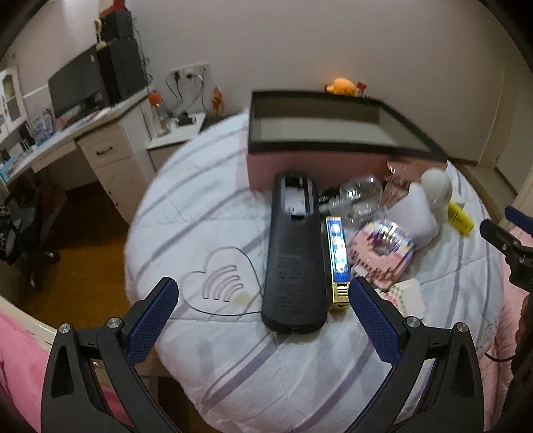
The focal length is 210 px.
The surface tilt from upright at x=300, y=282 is 85°.
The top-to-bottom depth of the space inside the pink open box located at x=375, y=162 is 0.053 m.
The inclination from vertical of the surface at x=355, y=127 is 89°.
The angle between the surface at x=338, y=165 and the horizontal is 87°.
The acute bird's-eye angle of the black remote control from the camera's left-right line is 87°.
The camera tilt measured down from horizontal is 48°.
